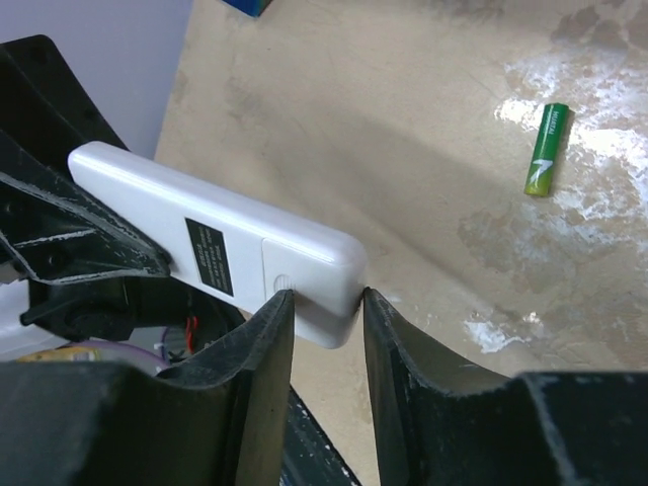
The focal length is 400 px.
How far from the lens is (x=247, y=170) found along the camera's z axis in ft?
1.300

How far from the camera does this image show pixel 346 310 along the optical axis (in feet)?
0.455

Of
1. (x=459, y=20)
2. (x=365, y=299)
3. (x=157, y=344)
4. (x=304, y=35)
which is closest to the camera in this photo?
(x=365, y=299)

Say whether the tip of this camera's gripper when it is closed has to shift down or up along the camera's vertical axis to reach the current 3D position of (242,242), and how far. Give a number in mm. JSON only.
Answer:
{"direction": "up", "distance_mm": 20}

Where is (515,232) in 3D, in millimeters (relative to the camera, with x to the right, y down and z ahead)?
(93, -9, 202)

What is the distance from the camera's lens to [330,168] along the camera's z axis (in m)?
0.307

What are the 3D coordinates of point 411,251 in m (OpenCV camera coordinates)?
(0.049, 0.002, 0.248)

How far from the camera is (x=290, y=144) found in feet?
1.135

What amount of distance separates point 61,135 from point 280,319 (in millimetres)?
151

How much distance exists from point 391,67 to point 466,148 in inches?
3.42

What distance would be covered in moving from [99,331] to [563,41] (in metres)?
0.413

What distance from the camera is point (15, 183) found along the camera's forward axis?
0.160 metres

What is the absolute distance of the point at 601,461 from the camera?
0.029 meters

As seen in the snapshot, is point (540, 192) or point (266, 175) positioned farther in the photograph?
point (266, 175)

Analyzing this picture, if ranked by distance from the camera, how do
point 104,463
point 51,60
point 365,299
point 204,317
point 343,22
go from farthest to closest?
point 204,317 > point 343,22 > point 51,60 > point 365,299 > point 104,463

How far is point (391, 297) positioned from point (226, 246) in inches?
5.47

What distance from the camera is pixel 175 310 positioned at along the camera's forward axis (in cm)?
42.1

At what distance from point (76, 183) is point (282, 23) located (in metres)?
0.276

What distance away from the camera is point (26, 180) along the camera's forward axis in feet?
0.526

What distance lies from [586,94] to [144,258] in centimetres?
21.1

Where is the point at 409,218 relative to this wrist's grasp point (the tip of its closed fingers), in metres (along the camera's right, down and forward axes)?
(0.050, -0.037, 0.101)

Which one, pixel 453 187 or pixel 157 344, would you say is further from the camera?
pixel 157 344

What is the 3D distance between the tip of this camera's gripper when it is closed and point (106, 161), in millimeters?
102

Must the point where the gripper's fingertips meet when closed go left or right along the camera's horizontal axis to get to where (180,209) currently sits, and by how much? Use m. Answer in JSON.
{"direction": "left", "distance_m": 0.054}

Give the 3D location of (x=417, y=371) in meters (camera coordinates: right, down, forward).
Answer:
(0.016, 0.023, 0.073)

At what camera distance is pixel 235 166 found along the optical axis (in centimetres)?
41.4
